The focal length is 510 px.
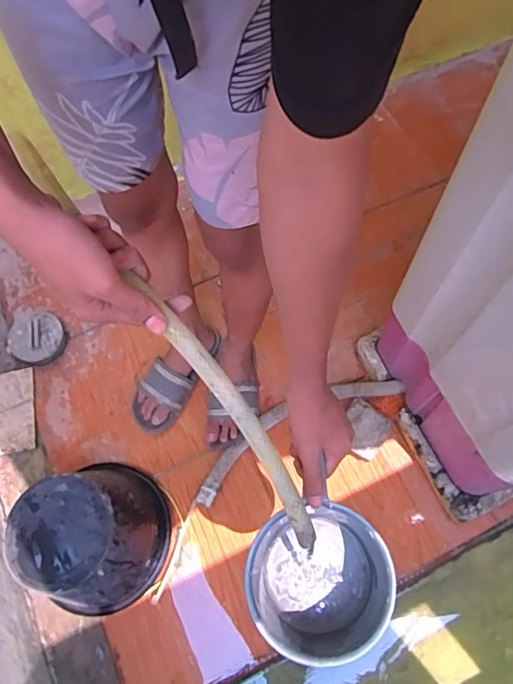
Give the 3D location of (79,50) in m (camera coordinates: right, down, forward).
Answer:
(-0.185, -0.305, 0.538)

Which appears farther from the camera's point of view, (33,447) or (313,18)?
(33,447)

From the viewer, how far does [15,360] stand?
123.4 centimetres

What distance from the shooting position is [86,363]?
1226 millimetres

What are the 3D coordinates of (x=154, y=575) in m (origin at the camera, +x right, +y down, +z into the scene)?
(-0.204, 0.468, 1.005)

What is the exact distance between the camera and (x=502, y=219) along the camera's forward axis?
1.926ft

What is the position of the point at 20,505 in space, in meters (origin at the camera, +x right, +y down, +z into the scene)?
(-0.416, 0.288, 0.888)

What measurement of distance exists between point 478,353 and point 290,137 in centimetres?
54.8

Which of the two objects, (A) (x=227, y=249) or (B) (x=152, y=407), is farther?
(B) (x=152, y=407)

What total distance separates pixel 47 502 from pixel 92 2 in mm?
752

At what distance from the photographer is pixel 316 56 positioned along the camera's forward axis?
0.827ft

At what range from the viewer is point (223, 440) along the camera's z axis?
3.579ft

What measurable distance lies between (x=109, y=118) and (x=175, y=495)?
2.493 feet

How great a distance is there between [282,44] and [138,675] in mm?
1070

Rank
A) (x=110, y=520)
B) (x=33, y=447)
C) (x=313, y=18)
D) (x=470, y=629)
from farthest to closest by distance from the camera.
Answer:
(x=33, y=447) → (x=470, y=629) → (x=110, y=520) → (x=313, y=18)

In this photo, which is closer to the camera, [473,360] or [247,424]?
[247,424]

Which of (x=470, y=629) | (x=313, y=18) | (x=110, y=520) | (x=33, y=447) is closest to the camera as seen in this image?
(x=313, y=18)

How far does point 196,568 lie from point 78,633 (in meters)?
0.26

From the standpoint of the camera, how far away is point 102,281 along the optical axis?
362 millimetres

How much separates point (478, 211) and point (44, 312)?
1012mm

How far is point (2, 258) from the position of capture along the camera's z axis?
136.2cm

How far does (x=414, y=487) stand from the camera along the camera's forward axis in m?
1.08

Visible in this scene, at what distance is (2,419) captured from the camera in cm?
115.4
